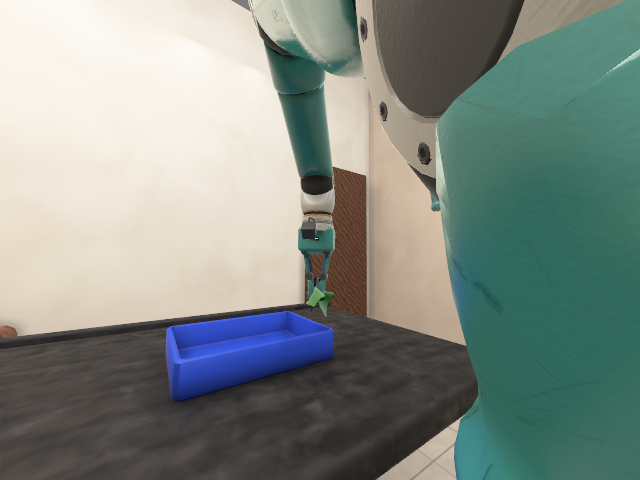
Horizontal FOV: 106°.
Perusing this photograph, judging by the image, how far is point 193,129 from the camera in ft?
4.825

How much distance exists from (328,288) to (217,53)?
1.775 m

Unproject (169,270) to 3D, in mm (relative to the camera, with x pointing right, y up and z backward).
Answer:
(-843, -171, -1363)

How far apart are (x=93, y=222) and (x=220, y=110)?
3.147ft

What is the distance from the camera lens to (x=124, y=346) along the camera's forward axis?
1.882 ft

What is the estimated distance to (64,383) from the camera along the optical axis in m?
0.406

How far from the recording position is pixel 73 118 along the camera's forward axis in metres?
1.173

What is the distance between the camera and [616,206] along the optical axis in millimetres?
15

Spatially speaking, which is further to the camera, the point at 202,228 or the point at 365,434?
the point at 202,228

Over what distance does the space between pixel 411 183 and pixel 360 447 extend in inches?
75.11

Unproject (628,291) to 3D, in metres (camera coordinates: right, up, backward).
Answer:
(0.019, -0.003, -0.015)

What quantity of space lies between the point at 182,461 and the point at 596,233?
0.370 meters

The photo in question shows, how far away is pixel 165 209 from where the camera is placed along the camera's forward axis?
1.368m

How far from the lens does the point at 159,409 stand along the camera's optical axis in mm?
340

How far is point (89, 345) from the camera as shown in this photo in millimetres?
578

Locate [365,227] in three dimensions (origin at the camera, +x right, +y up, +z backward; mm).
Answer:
(405, 111, -2163)

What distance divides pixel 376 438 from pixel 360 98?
2579 millimetres

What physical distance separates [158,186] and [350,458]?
1.530 metres

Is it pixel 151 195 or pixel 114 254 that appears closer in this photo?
pixel 114 254

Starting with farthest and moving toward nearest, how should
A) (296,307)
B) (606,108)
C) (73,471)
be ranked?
(296,307) → (73,471) → (606,108)

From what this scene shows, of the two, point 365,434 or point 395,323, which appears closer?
point 365,434

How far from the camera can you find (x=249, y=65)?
5.558 feet

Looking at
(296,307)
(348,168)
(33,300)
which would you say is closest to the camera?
(296,307)
